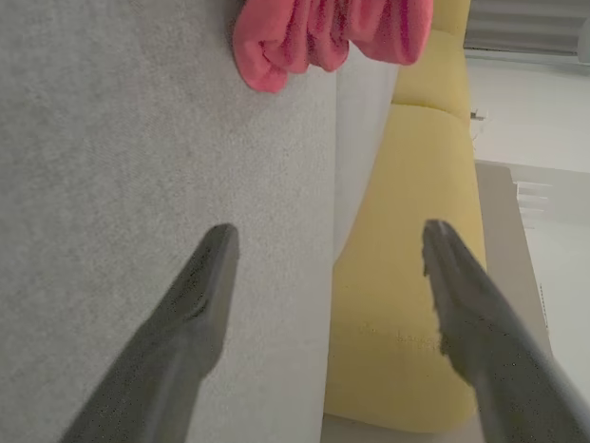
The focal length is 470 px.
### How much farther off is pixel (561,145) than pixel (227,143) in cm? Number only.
191.7

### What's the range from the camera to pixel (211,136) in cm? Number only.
19.3

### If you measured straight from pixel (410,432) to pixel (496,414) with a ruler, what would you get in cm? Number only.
107.5

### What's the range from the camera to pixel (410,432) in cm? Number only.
102.8

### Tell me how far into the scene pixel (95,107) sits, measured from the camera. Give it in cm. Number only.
13.4

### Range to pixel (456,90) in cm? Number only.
186.0

